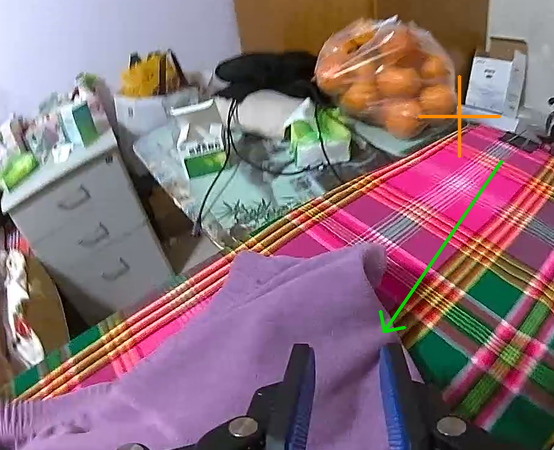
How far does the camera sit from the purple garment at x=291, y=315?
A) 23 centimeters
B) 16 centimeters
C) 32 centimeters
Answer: A) 23 centimeters
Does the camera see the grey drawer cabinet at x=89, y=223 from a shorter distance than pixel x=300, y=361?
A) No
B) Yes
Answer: A) No
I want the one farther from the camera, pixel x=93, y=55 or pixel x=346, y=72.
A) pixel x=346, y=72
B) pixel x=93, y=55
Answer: B) pixel x=93, y=55
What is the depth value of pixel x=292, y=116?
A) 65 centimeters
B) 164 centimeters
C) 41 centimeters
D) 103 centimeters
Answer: A) 65 centimeters
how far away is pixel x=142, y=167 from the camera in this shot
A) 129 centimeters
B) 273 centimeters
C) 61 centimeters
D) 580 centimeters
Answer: A) 129 centimeters
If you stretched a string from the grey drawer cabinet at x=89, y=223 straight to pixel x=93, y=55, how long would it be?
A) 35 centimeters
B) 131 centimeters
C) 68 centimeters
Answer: C) 68 centimeters
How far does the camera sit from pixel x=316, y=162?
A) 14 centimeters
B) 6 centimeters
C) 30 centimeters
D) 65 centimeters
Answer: D) 65 centimeters
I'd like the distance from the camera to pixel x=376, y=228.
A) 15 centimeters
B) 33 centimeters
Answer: B) 33 centimeters
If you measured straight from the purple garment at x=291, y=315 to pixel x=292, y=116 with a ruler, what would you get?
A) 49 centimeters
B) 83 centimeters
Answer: A) 49 centimeters
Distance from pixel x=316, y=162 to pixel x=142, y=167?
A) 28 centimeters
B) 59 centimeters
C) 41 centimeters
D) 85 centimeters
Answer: D) 85 centimeters
